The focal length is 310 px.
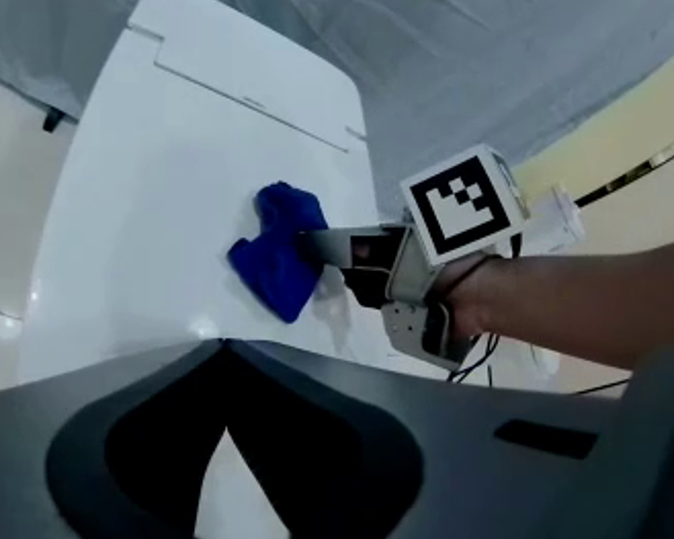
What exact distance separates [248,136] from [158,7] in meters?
0.21

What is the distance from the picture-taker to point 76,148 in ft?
0.57

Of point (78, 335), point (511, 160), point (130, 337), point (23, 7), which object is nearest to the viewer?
point (78, 335)

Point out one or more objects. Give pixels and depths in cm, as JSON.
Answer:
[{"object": "cloth", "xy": [281, 253], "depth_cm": 30.0}]

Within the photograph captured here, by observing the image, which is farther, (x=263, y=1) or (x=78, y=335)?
(x=263, y=1)

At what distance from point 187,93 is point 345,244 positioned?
22.7 cm

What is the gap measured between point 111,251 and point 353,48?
580 mm

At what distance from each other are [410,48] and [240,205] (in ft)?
1.73

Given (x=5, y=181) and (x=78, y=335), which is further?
(x=5, y=181)

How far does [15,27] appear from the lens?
26.8 cm

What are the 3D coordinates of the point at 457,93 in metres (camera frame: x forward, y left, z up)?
(0.695, -0.322, 0.404)

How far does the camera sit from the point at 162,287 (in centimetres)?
23.0

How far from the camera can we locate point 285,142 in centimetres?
35.4

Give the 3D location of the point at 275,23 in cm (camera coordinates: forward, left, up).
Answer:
(43.9, 8.5, 44.1)

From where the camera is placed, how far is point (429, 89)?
667 mm

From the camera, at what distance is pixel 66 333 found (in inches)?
6.53

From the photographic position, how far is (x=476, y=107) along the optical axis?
755 mm

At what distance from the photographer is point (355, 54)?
21.25 inches
